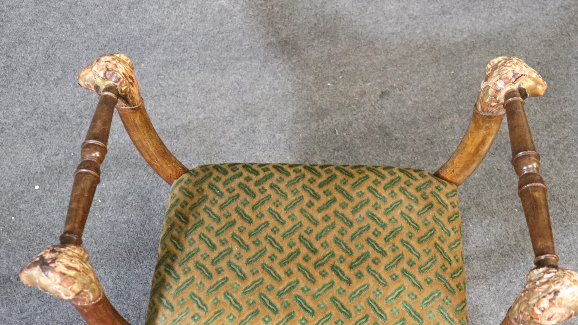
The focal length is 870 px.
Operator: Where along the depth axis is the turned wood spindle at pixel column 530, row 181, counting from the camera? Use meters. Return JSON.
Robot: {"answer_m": 1.15}
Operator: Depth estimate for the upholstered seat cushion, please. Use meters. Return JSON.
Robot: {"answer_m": 1.26}
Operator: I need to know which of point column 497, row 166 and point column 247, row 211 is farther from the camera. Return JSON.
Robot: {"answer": "point column 497, row 166"}
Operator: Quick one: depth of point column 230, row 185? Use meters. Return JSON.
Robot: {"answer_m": 1.33}
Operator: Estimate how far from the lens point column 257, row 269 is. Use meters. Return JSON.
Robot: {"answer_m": 1.26}
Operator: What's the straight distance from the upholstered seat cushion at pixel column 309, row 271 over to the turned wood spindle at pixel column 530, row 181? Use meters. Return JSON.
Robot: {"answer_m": 0.33}
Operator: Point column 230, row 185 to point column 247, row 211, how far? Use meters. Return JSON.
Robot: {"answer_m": 0.05}
